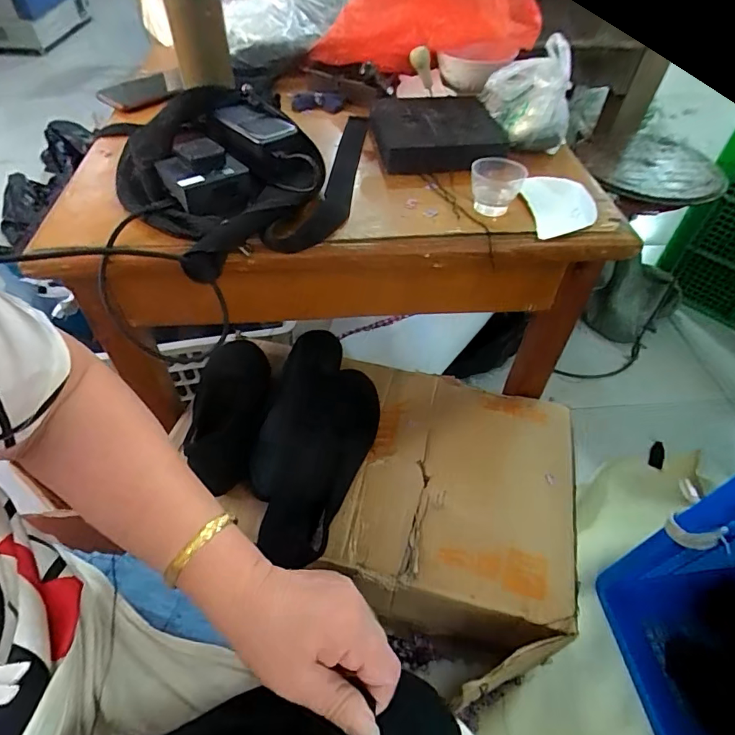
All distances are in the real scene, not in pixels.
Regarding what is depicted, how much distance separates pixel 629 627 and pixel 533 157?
0.746m

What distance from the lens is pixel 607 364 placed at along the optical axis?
116.0 cm

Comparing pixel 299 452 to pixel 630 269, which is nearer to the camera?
pixel 299 452

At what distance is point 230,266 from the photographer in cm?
46.1

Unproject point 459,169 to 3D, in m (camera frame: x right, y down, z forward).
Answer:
(0.111, -0.238, 0.562)

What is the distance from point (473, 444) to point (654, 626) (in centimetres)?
46.1

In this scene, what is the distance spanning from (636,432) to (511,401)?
0.556m

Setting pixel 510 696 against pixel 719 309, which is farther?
pixel 719 309

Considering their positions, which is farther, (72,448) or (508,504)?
(508,504)

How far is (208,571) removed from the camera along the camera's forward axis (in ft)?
0.964

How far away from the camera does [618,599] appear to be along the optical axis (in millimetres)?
785

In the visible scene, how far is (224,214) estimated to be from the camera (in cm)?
45.1

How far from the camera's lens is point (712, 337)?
123.3 centimetres

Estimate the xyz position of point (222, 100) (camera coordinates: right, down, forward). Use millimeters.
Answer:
(-176, -324, 566)

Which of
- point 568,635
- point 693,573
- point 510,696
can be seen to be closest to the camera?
point 568,635

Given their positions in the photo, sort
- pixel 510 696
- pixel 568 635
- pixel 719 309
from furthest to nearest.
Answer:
pixel 719 309 → pixel 510 696 → pixel 568 635

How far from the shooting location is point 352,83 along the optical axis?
611 millimetres

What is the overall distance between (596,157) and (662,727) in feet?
3.257

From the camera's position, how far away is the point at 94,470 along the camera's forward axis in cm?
30.1

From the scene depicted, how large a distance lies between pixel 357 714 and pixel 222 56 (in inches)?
28.23

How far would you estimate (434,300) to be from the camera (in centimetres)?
52.8

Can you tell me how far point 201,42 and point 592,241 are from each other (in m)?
0.547

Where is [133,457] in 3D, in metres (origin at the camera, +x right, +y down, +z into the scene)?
(-0.152, 0.058, 0.304)
